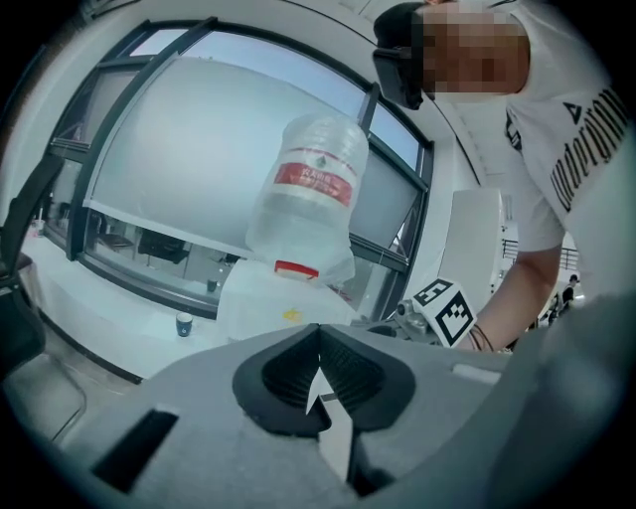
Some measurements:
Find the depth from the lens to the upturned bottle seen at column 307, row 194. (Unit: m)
Roughly 0.32 metres from the viewpoint.
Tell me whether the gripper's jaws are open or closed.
Closed, tips together
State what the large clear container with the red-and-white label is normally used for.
Holding drinking water
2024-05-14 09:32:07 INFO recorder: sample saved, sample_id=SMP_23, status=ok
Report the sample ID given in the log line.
SMP_23
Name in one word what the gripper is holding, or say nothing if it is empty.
Nothing
